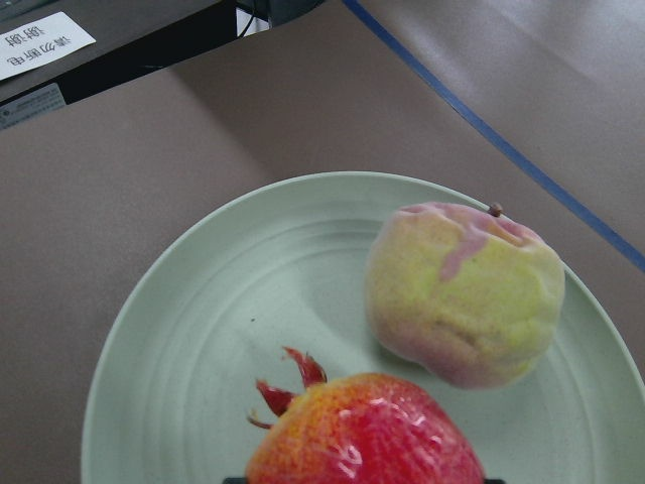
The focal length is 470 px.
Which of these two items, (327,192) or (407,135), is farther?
(407,135)

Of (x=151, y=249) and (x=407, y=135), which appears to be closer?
(x=151, y=249)

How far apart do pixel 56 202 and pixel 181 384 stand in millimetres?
127

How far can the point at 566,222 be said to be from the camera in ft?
0.93

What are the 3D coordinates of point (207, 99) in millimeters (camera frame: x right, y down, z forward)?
(-75, -92, 302)

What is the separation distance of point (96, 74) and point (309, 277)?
25.5 cm

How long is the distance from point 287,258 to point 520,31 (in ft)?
0.98

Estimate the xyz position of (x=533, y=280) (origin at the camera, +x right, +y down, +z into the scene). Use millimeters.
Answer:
(76, 14, 167)

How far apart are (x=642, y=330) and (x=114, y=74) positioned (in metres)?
0.40

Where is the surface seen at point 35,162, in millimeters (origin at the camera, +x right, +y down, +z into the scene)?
(-161, -44, 261)

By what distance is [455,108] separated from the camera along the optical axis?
32.6 cm

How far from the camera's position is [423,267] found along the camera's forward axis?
17.2 cm

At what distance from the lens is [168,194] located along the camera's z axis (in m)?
0.26

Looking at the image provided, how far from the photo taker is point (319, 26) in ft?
1.17

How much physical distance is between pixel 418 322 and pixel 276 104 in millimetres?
194

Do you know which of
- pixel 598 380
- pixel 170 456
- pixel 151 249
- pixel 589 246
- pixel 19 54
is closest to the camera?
pixel 170 456

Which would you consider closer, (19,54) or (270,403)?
(270,403)

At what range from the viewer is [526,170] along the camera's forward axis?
30.3cm

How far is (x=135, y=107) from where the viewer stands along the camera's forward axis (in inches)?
11.47

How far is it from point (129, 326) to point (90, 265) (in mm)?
61

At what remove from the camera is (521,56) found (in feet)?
1.21

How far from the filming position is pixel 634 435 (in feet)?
0.64

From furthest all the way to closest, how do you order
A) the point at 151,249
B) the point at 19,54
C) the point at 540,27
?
the point at 540,27 → the point at 19,54 → the point at 151,249
